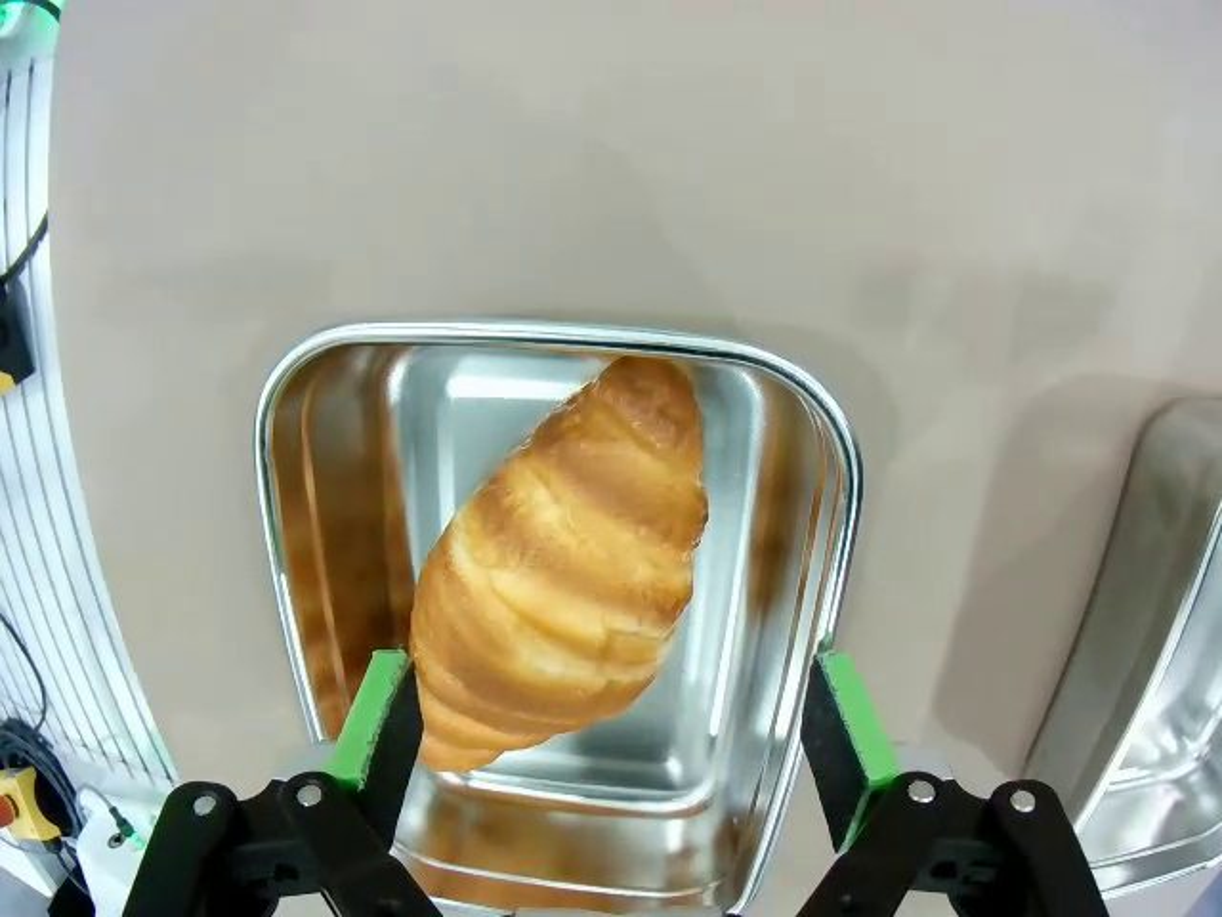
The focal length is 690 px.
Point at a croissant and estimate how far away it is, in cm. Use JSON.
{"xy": [564, 554], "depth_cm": 15.6}
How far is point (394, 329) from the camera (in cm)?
13.1
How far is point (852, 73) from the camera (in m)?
0.148
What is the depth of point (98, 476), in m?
0.214
